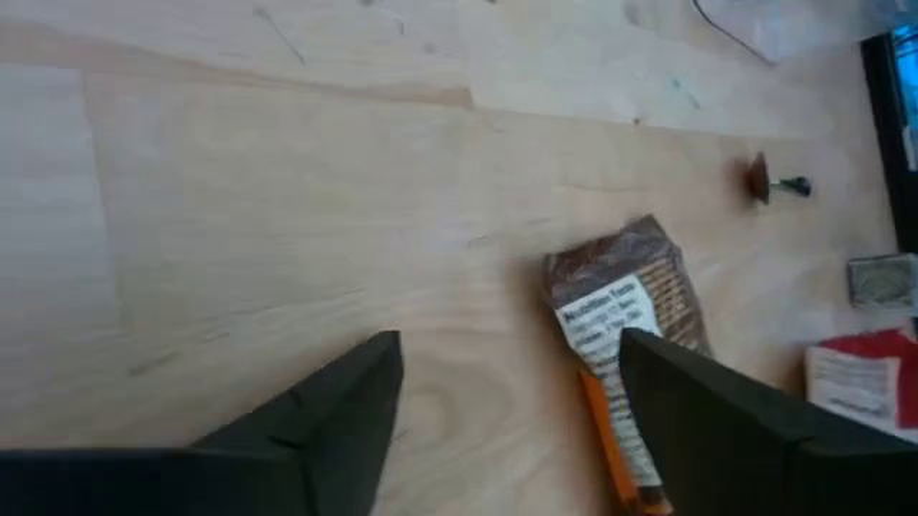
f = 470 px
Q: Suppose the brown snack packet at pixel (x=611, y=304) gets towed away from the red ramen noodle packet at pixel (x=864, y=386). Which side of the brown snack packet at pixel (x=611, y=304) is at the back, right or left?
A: right
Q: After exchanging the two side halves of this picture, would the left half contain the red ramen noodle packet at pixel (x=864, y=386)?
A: yes
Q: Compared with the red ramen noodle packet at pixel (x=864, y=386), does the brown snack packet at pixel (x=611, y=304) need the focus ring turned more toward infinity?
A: no
